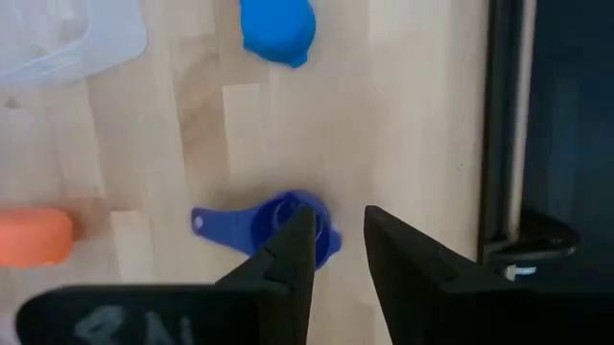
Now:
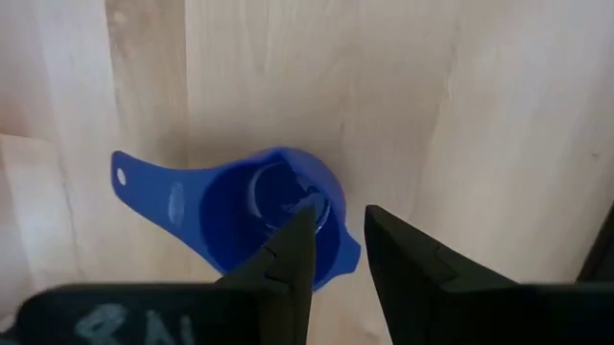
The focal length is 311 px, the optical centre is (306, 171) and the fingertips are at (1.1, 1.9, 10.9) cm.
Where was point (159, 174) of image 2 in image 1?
[226, 215]
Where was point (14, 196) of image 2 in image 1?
[118, 247]
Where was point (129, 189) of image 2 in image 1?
[208, 227]
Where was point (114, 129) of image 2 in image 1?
[186, 198]
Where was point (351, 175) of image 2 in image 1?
[333, 200]
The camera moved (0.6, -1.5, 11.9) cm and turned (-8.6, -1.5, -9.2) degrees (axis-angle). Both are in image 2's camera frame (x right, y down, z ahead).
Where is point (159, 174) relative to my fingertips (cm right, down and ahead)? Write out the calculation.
Match in image 1: (226, 215)
Lens distortion: small
Without the rotation = (226, 215) rotated by (8.6, 1.5, 9.2) degrees = (233, 156)
Disparity in x = 233 - 159 = 74 px
Pixels from centre = 233 - 306 = -73 px
Depth = (focal length * move right - pixels from centre * move ahead) / disparity = (311 * 0.6 - (-73) * 11.9) / 74 = (186.6 - (-868.7)) / 74 = 1055.3 / 74 = 14.3 cm
Right of the camera = (x - centre x) * depth / focal length = (159 - 306) * 14.3 / 311 = -6.8 cm
Down from the camera = (y - centre y) * depth / focal length = (174 - 171) * 14.3 / 311 = 0.1 cm
From the fingertips = (right, down, depth) - fingertips = (-6.8, 0.1, 14.3) - (1.1, 1.9, 10.9) = (-7.9, -1.8, 3.4) cm
Between the fingers? no
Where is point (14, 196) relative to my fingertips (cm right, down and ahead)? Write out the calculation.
Match in image 1: (118, 247)
Lens distortion: small
Without the rotation = (118, 247) rotated by (8.6, 1.5, 9.2) degrees = (126, 169)
Disparity in x = 126 - 14 = 112 px
Pixels from centre = 126 - 306 = -180 px
Depth = (focal length * move right - pixels from centre * move ahead) / disparity = (311 * 0.6 - (-180) * 11.9) / 112 = (186.6 - (-2142)) / 112 = 2328.6 / 112 = 20.8 cm
Right of the camera: about -19.8 cm
Down from the camera: about 1.7 cm
From the fingertips = (right, down, depth) - fingertips = (-19.8, 1.7, 20.8) - (1.1, 1.9, 10.9) = (-20.9, -0.2, 9.9) cm
Between the fingers? no
